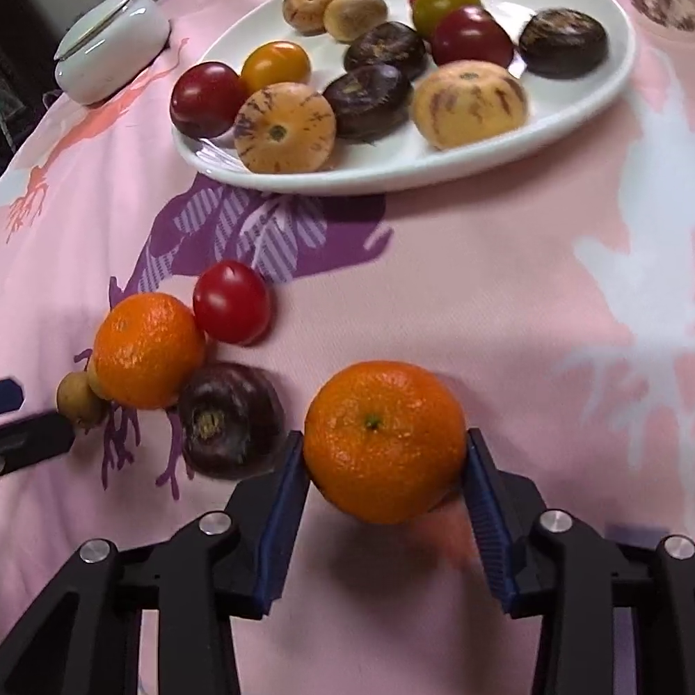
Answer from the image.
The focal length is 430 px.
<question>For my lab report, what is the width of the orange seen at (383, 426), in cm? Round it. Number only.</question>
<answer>4</answer>
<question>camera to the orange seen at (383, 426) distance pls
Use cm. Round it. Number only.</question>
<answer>10</answer>
